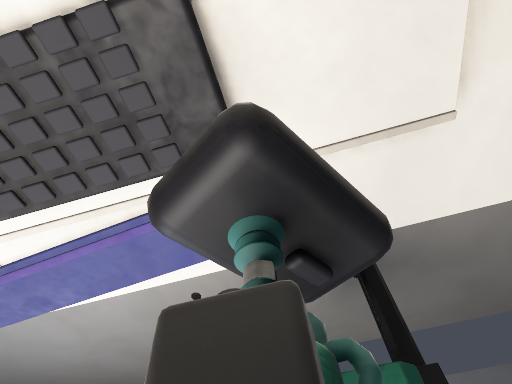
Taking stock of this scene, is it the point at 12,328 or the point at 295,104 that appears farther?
the point at 12,328

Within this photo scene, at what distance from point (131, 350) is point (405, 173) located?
224.3cm

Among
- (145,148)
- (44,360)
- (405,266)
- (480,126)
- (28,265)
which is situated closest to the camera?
(145,148)

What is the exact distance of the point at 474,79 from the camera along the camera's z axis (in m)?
0.38

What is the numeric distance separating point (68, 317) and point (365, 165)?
6.661 ft

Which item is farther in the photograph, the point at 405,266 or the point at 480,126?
the point at 405,266

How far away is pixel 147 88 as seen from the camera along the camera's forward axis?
303mm

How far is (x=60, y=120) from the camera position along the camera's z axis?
0.31 meters

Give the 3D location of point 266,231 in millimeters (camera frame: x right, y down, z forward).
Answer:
(4, 16, 127)

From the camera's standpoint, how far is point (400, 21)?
308mm

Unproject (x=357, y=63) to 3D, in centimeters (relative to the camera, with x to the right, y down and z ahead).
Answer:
(10.8, -13.7, 33.0)

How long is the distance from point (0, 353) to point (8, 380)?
1.280ft

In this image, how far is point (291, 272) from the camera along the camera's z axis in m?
0.15

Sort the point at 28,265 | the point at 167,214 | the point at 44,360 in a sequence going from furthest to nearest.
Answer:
the point at 44,360, the point at 28,265, the point at 167,214

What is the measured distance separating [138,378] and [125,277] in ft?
7.54

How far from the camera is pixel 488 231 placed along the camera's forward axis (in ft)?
5.41

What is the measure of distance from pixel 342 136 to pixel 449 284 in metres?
1.98

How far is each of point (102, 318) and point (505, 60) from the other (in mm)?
2130

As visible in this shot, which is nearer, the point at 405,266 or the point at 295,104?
the point at 295,104

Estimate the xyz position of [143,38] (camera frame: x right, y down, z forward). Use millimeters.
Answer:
(-102, -140, 281)

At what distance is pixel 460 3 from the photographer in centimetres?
30.3

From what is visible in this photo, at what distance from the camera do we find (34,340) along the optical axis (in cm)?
194.0

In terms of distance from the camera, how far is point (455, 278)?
1877 mm
